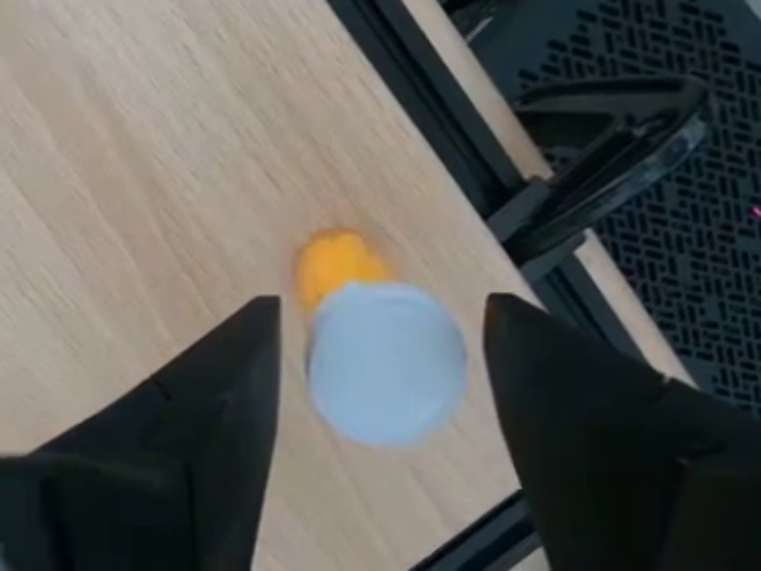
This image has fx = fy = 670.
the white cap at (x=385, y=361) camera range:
10.7 centimeters
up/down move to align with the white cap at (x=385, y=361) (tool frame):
0.5 centimeters down
